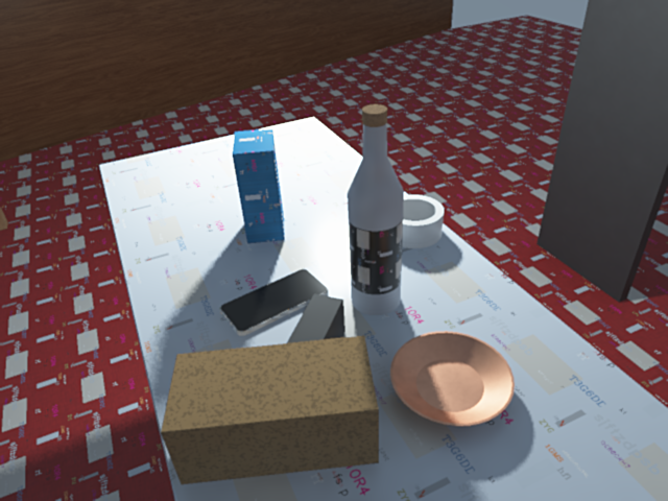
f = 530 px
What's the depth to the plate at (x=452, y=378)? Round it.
26 inches

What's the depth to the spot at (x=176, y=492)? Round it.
22 inches

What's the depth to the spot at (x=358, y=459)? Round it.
23 inches

